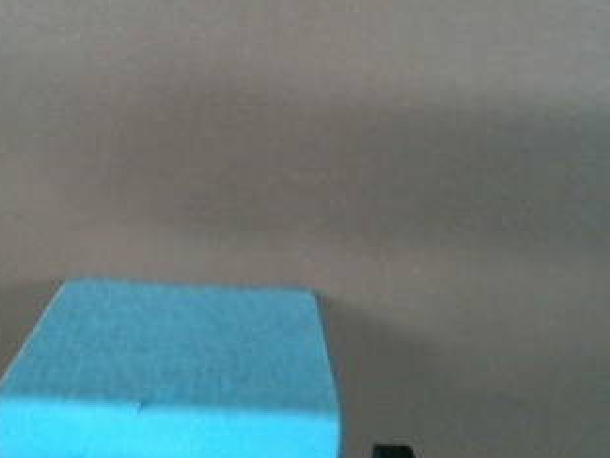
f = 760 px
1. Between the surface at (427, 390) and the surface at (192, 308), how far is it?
about 63 millimetres
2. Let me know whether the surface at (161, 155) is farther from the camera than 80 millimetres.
yes
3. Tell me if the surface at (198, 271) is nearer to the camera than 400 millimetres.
yes
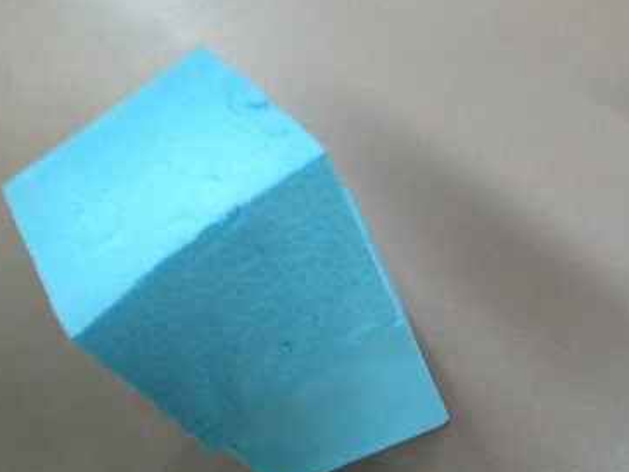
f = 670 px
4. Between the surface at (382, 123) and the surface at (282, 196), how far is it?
about 199 millimetres
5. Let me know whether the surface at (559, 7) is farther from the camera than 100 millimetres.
yes
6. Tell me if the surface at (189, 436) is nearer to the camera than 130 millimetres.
no
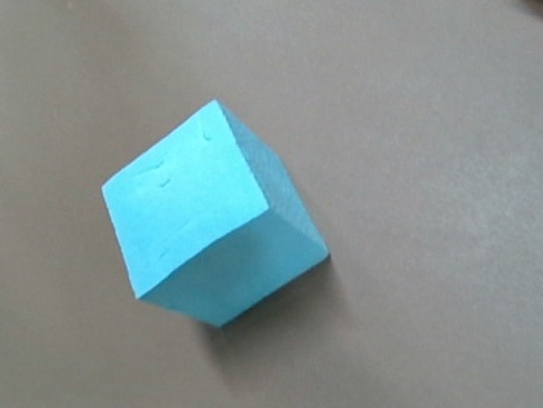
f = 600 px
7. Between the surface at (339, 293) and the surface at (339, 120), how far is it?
about 84 millimetres
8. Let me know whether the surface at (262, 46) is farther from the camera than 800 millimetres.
no
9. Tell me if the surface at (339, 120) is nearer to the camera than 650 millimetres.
yes
